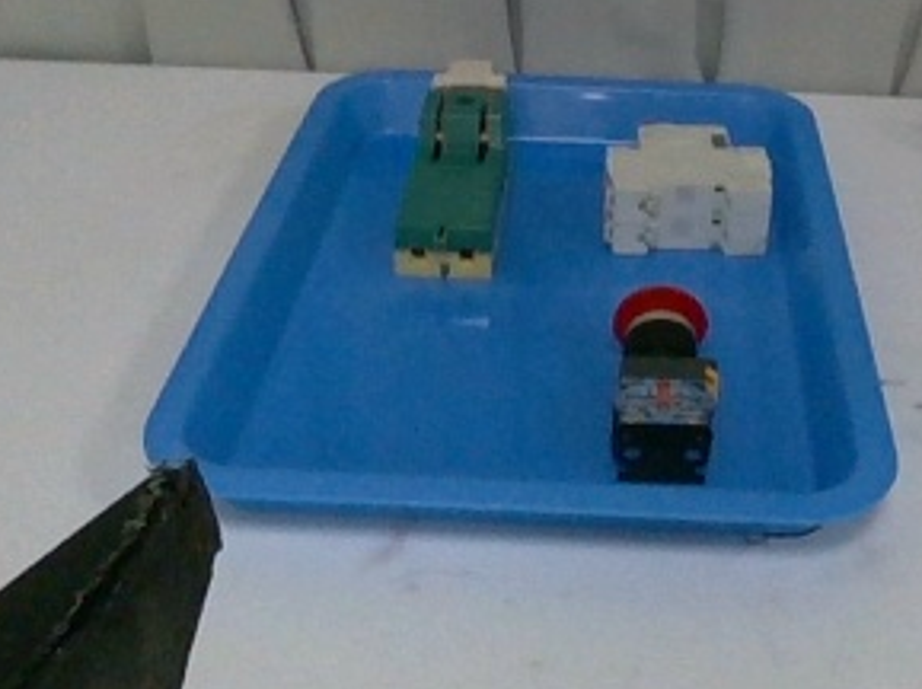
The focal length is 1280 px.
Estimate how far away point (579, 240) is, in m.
0.61
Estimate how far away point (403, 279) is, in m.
0.58
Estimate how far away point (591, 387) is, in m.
0.52
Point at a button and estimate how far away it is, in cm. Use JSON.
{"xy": [661, 381], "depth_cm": 47.4}
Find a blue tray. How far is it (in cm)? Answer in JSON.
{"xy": [342, 387], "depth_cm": 51.5}
